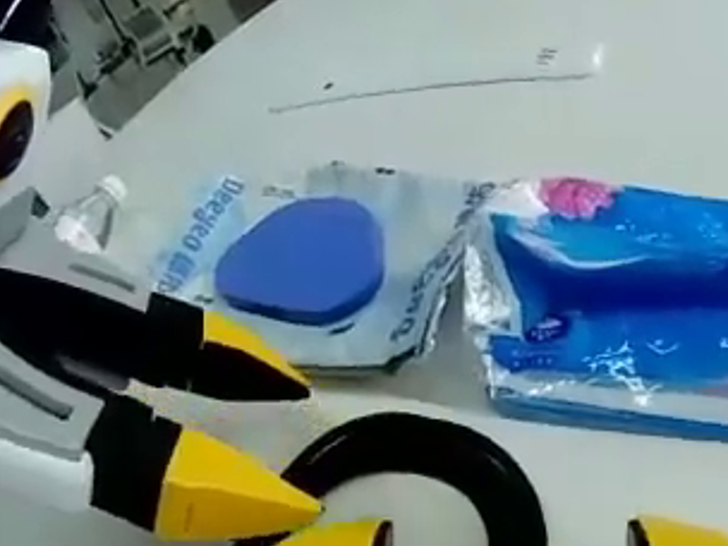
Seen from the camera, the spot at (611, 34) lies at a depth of 32.2cm.
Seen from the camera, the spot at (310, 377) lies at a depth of 22.0cm.
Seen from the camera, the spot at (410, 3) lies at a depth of 55.6cm.
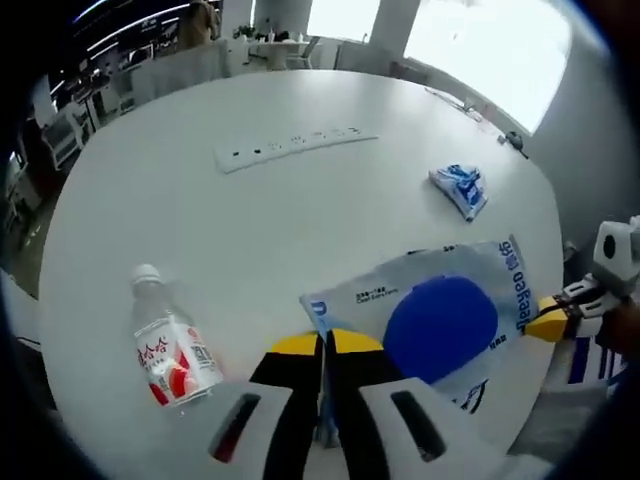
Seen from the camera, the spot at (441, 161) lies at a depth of 38.3cm.
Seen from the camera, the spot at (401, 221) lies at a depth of 25.7cm.
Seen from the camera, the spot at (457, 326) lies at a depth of 12.1cm.
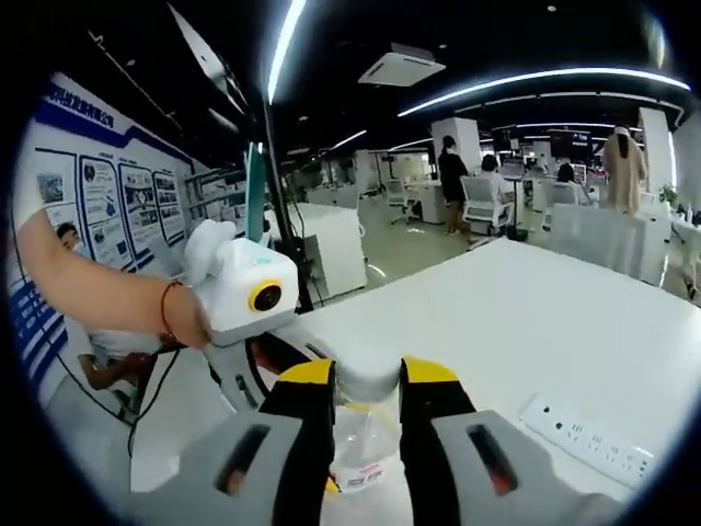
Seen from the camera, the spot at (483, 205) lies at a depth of 241.6cm.
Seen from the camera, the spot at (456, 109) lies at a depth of 430.9cm.
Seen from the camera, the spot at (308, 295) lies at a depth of 66.4cm.
